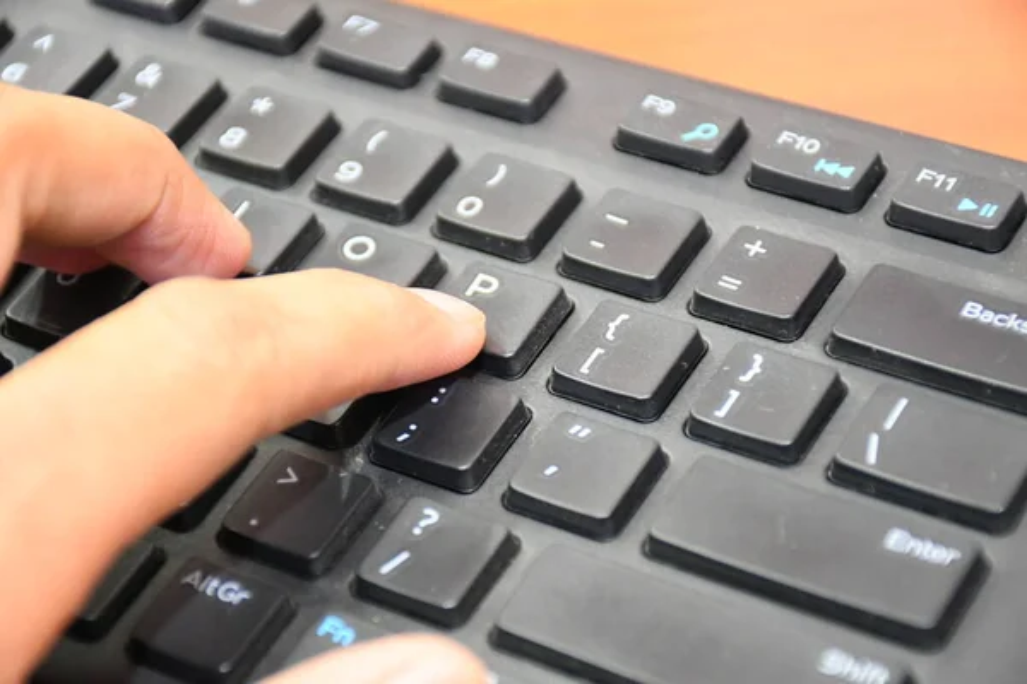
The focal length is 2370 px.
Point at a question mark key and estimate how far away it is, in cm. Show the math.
Pixel: (435, 563)
Edge pixels: (355, 583), (519, 542)
Apparent span = sqrt((519 - 355)**2 + (583 - 542)**2) = 169 px
Real span ~ 1.9 cm
Depth = focal length * real span / apparent span = 2370 * 1.9 / 169 = 26.6 cm
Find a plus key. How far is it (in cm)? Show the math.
Pixel: (767, 284)
Edge pixels: (692, 296), (842, 272)
Apparent span = sqrt((842 - 692)**2 + (296 - 272)**2) = 152 px
Real span ~ 1.8 cm
Depth = focal length * real span / apparent span = 2370 * 1.8 / 152 = 28.1 cm
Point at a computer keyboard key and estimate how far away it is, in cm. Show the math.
Pixel: (820, 553)
Edge pixels: (666, 508), (974, 594)
Apparent span = sqrt((974 - 666)**2 + (594 - 508)**2) = 320 px
Real span ~ 3.4 cm
Depth = focal length * real span / apparent span = 2370 * 3.4 / 320 = 25.2 cm
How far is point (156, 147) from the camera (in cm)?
28.9
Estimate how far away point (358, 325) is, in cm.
27.4
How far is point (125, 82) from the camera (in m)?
0.317
